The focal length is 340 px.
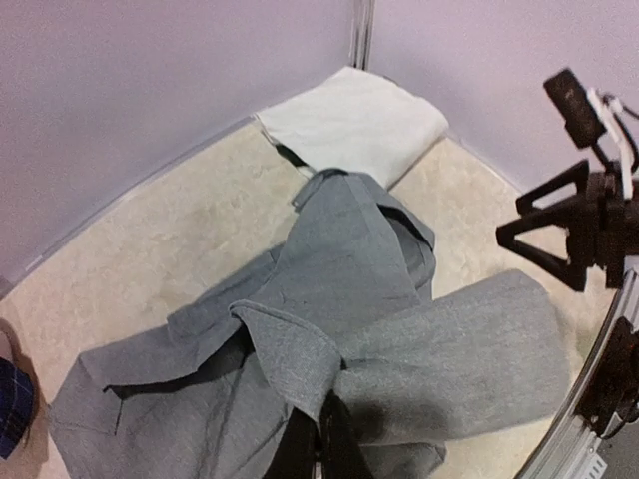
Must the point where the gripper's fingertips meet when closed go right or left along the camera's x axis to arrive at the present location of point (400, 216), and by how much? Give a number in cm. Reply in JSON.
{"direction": "right", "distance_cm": 11.6}

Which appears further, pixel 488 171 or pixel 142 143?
pixel 488 171

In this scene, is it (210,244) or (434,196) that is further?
(434,196)

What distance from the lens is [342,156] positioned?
20.27 inches

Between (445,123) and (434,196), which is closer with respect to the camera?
(434,196)

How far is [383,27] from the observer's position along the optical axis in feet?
2.018

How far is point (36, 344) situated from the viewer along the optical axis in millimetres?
384

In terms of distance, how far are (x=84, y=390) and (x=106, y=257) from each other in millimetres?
208

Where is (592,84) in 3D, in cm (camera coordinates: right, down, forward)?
(40.2, -21.9, 34.9)

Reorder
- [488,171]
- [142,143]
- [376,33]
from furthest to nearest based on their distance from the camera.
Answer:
[376,33] > [488,171] > [142,143]

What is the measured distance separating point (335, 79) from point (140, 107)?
372mm

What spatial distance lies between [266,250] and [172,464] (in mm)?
309

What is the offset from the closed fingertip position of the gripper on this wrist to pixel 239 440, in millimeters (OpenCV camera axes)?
(-85, 171, 223)

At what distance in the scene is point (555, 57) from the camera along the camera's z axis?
37.5cm

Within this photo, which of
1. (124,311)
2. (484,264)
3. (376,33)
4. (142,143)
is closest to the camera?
(124,311)

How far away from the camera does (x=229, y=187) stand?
1.743 feet

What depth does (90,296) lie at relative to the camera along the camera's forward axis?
0.430 m

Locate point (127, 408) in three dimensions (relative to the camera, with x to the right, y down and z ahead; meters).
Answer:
(-0.244, 0.224, 0.351)

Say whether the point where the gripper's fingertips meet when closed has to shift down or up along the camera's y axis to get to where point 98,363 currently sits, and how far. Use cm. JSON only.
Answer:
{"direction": "down", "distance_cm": 11.5}

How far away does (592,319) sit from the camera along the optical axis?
0.406m

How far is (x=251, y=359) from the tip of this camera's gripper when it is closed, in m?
0.308

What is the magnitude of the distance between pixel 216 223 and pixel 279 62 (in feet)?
1.093

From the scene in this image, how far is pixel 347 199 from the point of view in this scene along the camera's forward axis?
0.430 m

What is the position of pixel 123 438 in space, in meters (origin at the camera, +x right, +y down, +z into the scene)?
(-0.247, 0.261, 0.331)

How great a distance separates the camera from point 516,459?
1.033 ft

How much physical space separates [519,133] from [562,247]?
21.4 cm

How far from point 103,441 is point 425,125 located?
695mm
